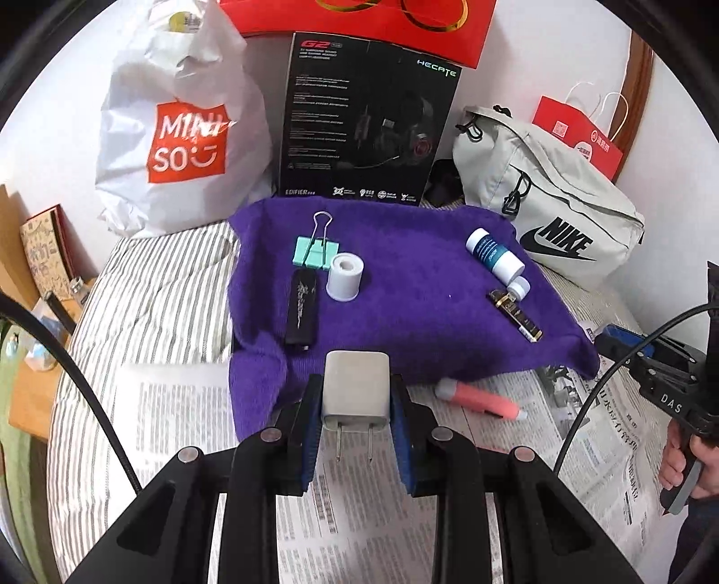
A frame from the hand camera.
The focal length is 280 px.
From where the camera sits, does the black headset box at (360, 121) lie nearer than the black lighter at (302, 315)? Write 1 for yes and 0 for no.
0
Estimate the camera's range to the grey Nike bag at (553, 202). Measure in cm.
29.6
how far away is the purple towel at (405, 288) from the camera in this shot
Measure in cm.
26.8
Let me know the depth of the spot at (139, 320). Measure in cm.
19.9
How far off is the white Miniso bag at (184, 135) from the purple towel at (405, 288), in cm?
26.7
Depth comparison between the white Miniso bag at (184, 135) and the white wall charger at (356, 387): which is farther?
white Miniso bag
